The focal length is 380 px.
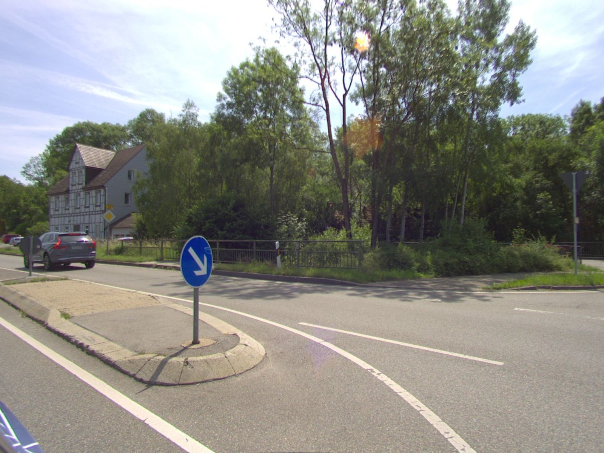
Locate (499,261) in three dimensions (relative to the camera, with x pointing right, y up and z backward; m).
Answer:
(8.25, -1.42, -15.79)

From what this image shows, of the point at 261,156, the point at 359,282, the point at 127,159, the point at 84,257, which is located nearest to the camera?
the point at 359,282

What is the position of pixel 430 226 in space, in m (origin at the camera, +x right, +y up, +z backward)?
(11.31, 0.00, -33.26)

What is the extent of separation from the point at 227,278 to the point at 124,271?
569cm

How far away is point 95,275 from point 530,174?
32.6 meters

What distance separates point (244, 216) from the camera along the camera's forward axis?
73.8ft

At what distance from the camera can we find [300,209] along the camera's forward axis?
31186 mm

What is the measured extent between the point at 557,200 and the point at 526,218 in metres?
2.63

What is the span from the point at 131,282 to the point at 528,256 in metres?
16.3

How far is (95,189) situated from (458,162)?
44252 millimetres

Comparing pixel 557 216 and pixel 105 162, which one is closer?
pixel 557 216

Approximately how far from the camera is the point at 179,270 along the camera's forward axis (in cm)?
1550

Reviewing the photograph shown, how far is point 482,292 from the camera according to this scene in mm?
9475

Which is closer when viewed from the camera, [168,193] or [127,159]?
[168,193]

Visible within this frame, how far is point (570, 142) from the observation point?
34092 mm

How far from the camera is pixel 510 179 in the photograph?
2167cm

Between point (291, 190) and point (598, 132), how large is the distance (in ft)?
83.3

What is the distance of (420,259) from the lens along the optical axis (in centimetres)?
1431

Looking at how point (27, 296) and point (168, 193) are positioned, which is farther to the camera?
point (168, 193)

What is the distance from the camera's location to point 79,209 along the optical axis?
50.8m

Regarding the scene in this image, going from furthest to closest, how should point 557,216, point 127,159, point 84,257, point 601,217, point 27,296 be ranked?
point 127,159 → point 557,216 → point 601,217 → point 84,257 → point 27,296

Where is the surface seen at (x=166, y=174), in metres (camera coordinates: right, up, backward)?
(-11.38, 4.24, -31.45)

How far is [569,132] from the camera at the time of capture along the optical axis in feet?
130
